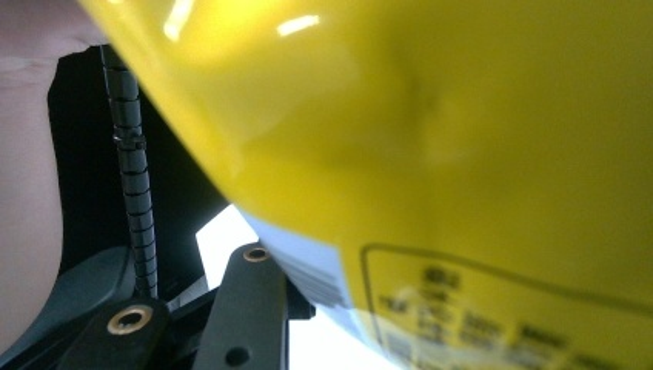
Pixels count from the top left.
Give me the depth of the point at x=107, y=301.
Its depth is about 228 mm.
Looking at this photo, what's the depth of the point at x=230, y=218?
The point at x=230, y=218 sits about 408 mm away.
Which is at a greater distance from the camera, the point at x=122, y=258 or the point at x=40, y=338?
Farther: the point at x=122, y=258
